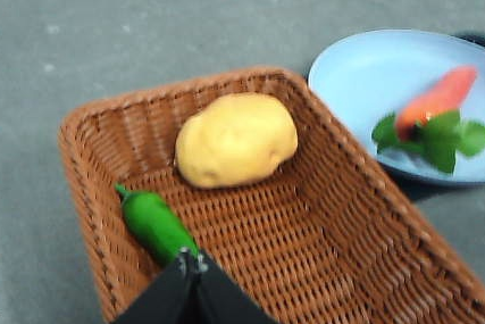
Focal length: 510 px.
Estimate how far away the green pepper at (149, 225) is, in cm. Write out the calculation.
Physical size ≈ 2.9 cm
Edge pixels: (135, 237), (169, 209)
Apparent size = √((169 − 135)² + (237 − 209)²) = 44 px
Depth = focal length × physical size ÷ apparent size = 510 × 2.9 ÷ 44 = 33.6 cm
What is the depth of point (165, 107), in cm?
40.0
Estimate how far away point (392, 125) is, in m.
0.44
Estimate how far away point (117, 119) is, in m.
0.39
